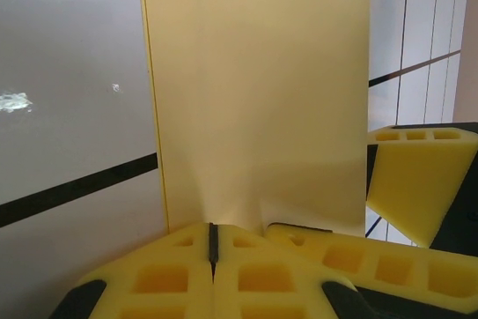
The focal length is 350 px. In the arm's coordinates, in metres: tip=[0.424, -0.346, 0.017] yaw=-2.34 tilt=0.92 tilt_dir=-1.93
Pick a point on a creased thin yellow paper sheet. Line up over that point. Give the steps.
Creased thin yellow paper sheet: pixel (260, 63)
Spot straight below the gripper: (198, 235)
Offset right in the picture ≈ 0.024 m
Offset up in the picture ≈ 0.047 m
Picture right, in the arm's axes = (cos(yaw), sin(yaw)) = (cos(-2.34), sin(-2.34)) = (-0.696, -0.718)
Picture up, in the arm's axes = (-sin(yaw), cos(yaw)) = (0.718, -0.696)
Move = offset right × picture right + offset up × picture up = 0.024 × (-0.696, -0.718) + 0.047 × (0.718, -0.696) = (0.017, -0.050) m
Target = tip + move = (0.424, -0.346) + (0.017, -0.050) = (0.441, -0.396) m
Distance to move = √(0.017² + (-0.050)²) = 0.053 m
Already lined up (within 0.02 m)? 0.053 ≥ 0.02, so no
